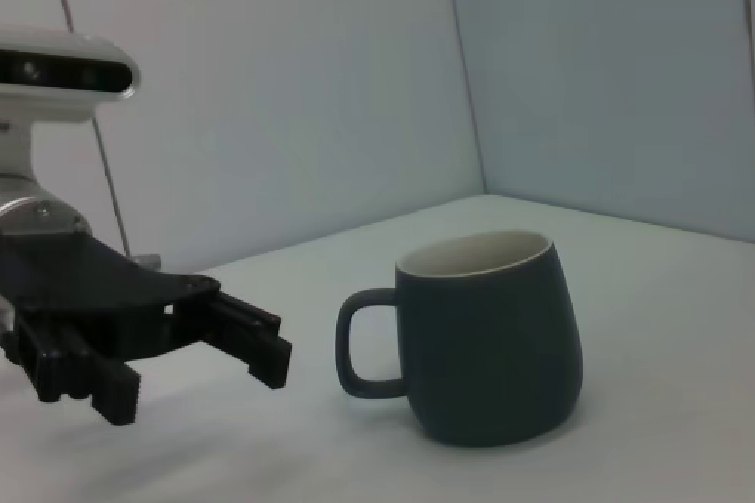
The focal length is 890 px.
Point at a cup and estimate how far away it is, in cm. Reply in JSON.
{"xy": [490, 341], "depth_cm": 43.2}
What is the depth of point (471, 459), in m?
0.431
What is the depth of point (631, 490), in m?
0.383
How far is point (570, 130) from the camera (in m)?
0.859
